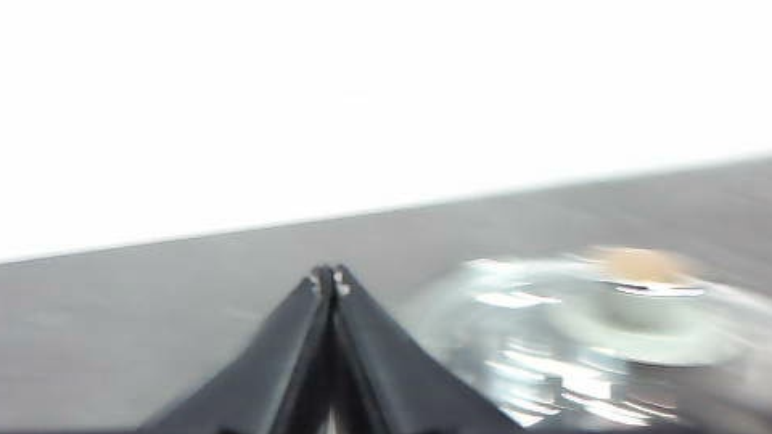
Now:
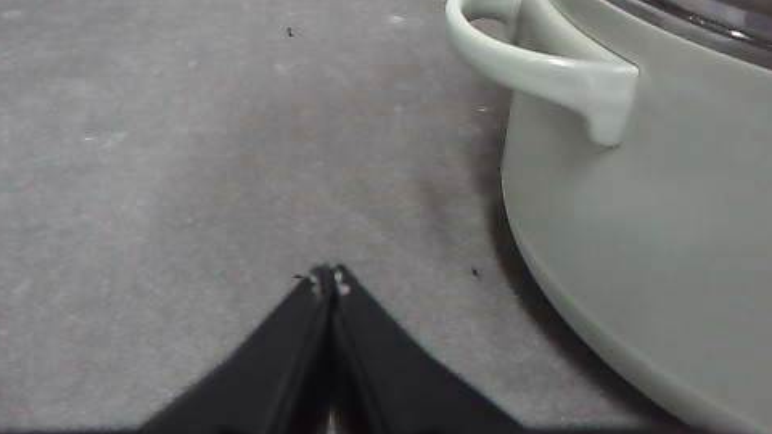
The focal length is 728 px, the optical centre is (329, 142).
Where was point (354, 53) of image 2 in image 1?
hidden
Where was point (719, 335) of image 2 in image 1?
out of view
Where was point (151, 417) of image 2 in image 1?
on the gripper
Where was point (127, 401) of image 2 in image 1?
out of view
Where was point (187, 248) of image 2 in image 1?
out of view
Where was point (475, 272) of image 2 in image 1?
out of view
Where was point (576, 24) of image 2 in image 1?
out of view
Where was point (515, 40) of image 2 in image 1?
out of view
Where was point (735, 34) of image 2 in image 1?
out of view
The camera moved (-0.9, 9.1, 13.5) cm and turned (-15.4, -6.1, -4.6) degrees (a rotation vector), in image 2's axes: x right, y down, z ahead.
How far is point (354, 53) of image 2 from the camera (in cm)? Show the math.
Match in image 1: hidden, so can't triangulate
Estimated depth ~ 47.6 cm
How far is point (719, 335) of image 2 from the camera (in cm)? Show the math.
Match in image 1: out of view, so can't triangulate
Estimated depth ~ 19.8 cm
